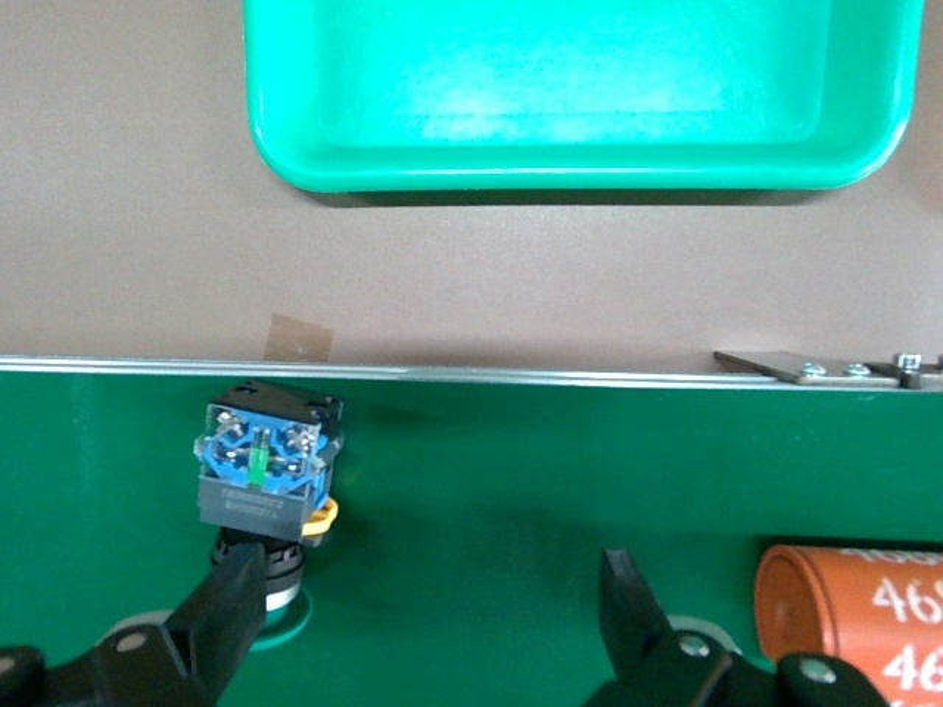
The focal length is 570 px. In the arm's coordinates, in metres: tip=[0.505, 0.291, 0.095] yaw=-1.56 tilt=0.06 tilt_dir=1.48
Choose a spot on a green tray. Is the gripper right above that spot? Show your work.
Green tray: at (377, 95)
Spot straight below the gripper: (449, 519)
Gap right in the image ≈ -0.034 m
Gap up in the image ≈ 0.162 m
Image right, in the arm's axes = (cos(yaw), sin(yaw)) = (cos(-1.56), sin(-1.56)) = (0.011, -1.000)
Image up, in the arm's axes = (-sin(yaw), cos(yaw)) = (1.000, 0.011)
Move = gap right × image right + gap up × image up = -0.034 × (0.011, -1.000) + 0.162 × (1.000, 0.011) = (0.162, 0.036) m
Target = tip + move = (0.505, 0.291) + (0.162, 0.036) = (0.667, 0.327) m
Length of the move = √(0.162² + 0.036²) = 0.166 m
Lined up (within 0.02 m)? 0.166 ≥ 0.02, so no
